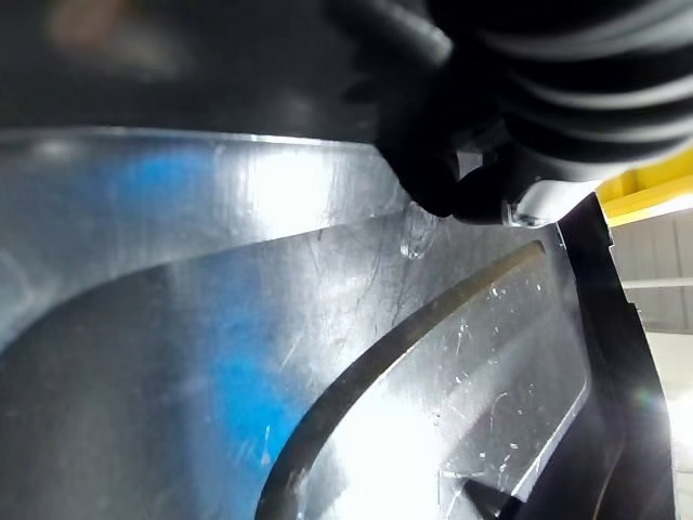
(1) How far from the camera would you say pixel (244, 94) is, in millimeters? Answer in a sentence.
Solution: Pixel (244, 94) lies at roughly 70mm from the camera.
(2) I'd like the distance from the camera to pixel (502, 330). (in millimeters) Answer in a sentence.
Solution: The range from the camera to pixel (502, 330) is 139mm.
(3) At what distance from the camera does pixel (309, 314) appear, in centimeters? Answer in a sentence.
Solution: The estimated depth of pixel (309, 314) from the camera is 9.2cm.
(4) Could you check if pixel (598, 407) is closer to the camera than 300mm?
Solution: yes
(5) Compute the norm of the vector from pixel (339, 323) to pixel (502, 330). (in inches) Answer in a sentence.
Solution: Pixel (339, 323) and pixel (502, 330) are 3.2in apart.
